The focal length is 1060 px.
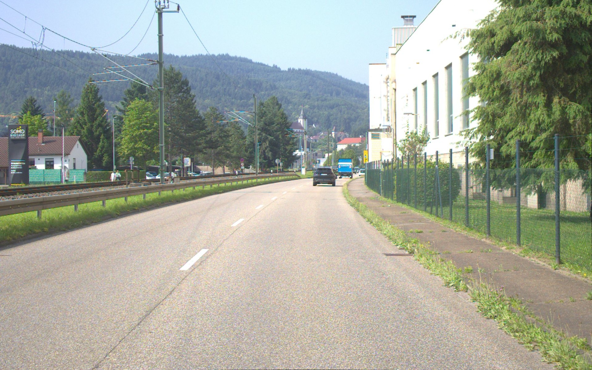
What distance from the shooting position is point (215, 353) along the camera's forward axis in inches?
340

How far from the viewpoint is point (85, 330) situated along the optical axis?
32.0ft

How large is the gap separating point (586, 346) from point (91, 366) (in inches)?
154

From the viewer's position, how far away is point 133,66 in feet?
212

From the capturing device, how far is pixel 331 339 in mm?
9567

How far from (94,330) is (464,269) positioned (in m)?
6.88

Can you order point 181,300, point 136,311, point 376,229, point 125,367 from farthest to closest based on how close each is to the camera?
1. point 376,229
2. point 181,300
3. point 136,311
4. point 125,367

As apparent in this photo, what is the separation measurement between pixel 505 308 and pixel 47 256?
365 inches

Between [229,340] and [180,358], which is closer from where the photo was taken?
[180,358]

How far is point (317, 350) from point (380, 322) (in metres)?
1.91

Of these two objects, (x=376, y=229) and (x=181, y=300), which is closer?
(x=181, y=300)

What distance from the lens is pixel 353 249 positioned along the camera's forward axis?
2020 cm

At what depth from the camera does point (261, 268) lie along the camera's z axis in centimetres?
1612

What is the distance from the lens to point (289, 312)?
11.2 meters

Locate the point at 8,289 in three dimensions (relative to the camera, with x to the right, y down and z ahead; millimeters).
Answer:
(-3517, 1325, 13018)

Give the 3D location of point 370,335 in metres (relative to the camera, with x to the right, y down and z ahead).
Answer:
(0.71, 1.42, 9.80)

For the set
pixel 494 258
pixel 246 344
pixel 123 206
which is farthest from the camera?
pixel 123 206

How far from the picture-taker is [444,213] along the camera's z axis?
28.8 meters

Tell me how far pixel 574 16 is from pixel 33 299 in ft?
34.6

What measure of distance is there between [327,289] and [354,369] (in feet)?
18.1

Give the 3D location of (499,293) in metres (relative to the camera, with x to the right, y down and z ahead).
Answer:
(2.19, 1.19, 11.27)

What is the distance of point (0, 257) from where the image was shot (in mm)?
17184
